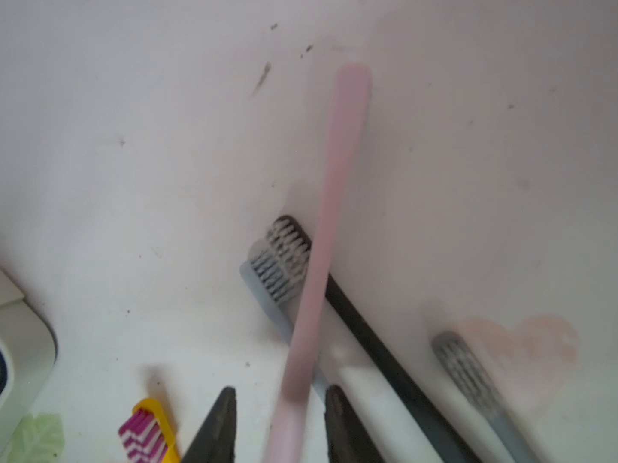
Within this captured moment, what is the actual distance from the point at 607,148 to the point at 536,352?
0.062 metres

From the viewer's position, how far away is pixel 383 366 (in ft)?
0.344

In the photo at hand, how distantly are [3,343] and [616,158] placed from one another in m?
0.232

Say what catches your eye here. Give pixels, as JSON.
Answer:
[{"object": "pink toothbrush", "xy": [325, 232]}]

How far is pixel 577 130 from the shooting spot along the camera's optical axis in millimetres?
96

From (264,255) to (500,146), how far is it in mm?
86

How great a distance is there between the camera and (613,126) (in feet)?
0.312

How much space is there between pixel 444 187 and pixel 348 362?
6.9 cm

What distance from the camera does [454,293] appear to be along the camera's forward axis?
105mm

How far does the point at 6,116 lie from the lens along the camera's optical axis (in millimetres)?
120

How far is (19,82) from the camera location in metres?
0.118

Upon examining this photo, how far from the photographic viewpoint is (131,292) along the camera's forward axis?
121mm

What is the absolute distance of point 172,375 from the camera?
0.403 feet

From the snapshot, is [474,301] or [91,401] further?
[91,401]

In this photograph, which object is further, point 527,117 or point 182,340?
point 182,340

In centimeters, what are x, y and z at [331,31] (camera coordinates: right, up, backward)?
(0.7, 6.4, -10.1)

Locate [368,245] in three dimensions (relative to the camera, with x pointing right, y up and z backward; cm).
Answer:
(2.1, -0.5, -10.7)
